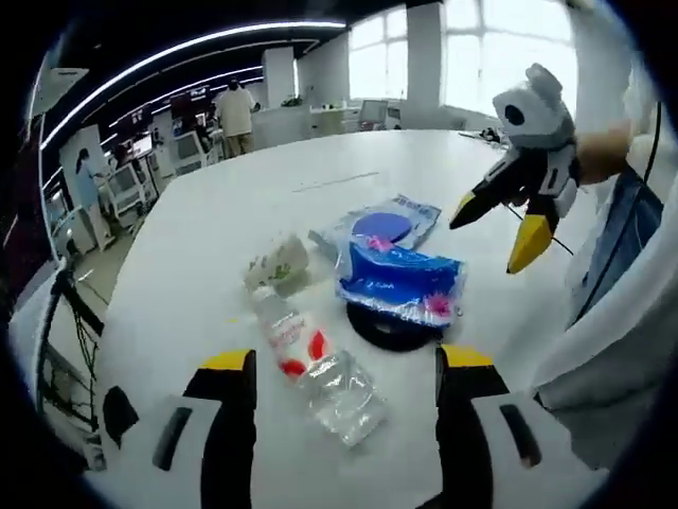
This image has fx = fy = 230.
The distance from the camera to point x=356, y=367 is 0.158 m.
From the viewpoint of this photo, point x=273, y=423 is 0.153 m away.
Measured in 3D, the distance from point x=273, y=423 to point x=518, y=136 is 0.365 m.
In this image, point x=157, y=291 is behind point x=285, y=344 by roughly 0.109 m.
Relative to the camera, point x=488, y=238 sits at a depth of 0.347 m.
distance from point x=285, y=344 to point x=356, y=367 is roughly 0.060 m
